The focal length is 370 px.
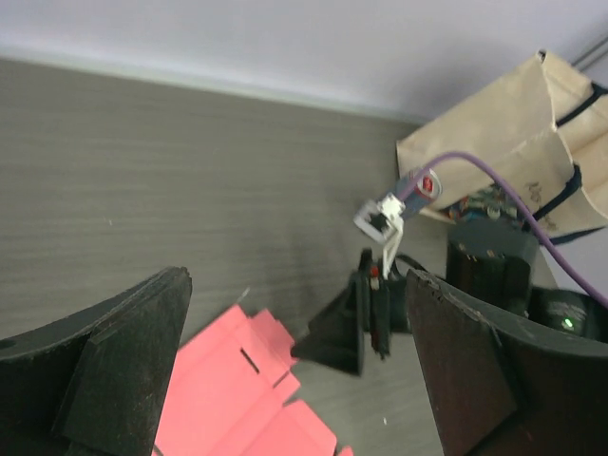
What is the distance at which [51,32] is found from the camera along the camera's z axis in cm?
47.0

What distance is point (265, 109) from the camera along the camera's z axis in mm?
607

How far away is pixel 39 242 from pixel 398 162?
1.845ft

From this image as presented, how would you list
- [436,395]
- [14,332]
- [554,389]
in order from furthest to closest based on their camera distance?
1. [14,332]
2. [436,395]
3. [554,389]

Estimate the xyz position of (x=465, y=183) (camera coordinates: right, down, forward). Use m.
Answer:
(0.253, -0.073, 0.588)

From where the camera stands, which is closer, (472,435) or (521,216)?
(472,435)

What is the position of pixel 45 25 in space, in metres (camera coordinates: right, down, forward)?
(-0.324, -0.255, 0.460)

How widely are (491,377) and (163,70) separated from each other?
593 millimetres

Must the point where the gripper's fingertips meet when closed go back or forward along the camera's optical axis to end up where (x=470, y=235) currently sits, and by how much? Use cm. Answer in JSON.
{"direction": "forward", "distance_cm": 15.9}

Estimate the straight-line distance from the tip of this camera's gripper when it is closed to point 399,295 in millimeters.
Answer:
237

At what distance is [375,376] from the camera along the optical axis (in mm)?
490

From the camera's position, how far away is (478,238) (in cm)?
30.3

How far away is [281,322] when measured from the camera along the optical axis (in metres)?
0.46

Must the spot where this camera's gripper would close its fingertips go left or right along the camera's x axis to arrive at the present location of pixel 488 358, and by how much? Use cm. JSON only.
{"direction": "right", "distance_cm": 4.5}

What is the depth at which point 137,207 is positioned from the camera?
0.45 m

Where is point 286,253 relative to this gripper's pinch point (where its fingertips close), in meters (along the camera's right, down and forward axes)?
(-0.022, 0.013, 0.360)

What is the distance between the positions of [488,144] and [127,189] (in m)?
0.50

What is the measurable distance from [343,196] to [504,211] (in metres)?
0.27

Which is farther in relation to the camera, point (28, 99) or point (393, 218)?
point (28, 99)

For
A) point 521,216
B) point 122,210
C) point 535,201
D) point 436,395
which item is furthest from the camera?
point 521,216

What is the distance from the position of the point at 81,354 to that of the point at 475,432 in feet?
0.31

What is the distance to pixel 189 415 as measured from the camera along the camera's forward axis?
37.8 centimetres

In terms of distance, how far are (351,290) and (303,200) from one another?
246 mm

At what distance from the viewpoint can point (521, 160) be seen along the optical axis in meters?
0.51

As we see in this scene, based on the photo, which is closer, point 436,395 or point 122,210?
point 436,395

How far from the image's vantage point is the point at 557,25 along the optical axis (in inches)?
25.80

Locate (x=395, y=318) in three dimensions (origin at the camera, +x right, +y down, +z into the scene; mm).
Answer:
(87, 85, 358)
